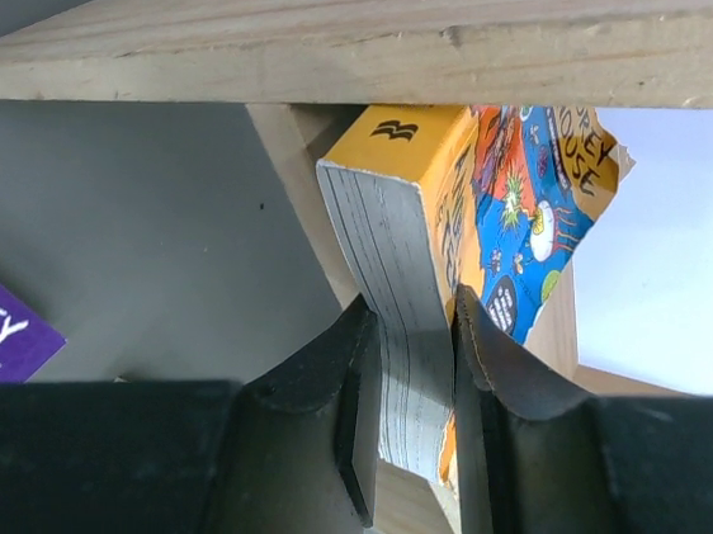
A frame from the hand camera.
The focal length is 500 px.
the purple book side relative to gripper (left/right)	left
